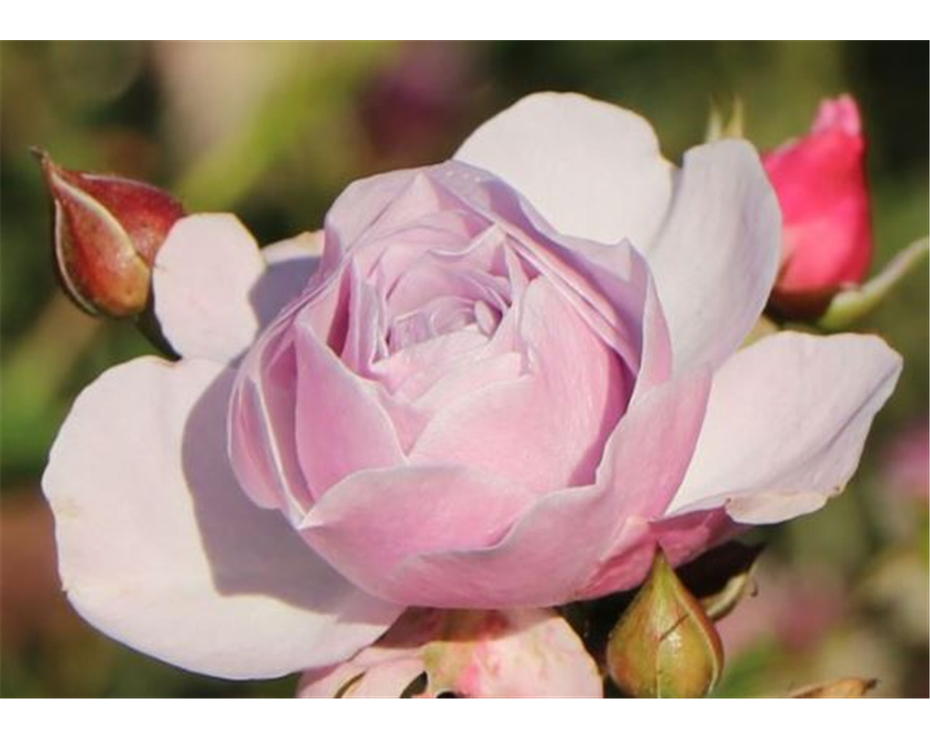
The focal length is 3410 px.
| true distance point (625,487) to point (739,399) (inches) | 1.1 |
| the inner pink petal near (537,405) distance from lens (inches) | 12.2 |
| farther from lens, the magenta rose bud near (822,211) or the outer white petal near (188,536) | magenta rose bud |
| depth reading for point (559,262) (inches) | 12.5 |
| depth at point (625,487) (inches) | 12.1 |
